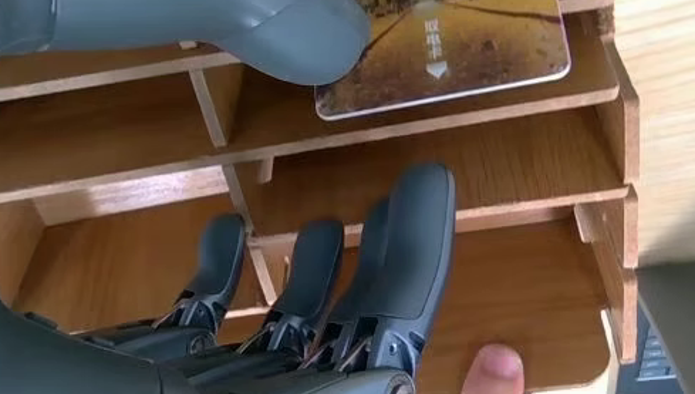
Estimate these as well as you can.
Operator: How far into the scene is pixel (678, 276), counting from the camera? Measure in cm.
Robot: approximately 33.9cm
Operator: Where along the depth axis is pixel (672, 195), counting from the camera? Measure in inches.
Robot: approximately 12.3in
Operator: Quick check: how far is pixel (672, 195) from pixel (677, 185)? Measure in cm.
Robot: approximately 0.8cm
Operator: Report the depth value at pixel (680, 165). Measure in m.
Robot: approximately 0.297m
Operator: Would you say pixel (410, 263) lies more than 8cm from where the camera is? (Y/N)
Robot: Y
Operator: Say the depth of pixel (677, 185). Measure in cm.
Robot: approximately 30.7cm
